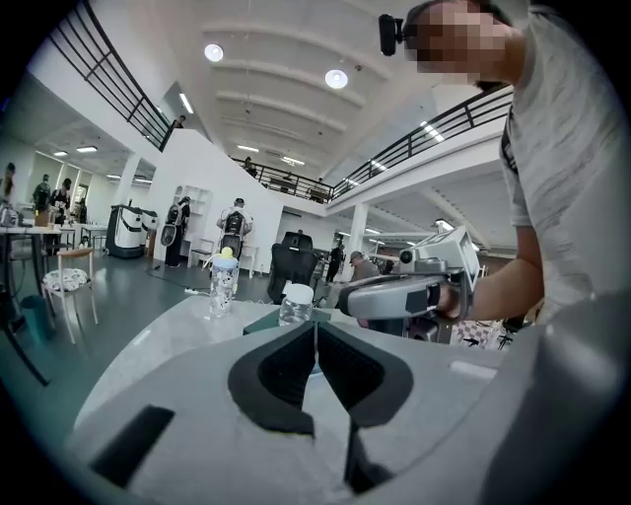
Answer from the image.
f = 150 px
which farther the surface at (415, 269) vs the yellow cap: yellow cap
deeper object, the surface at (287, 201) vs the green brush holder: not visible
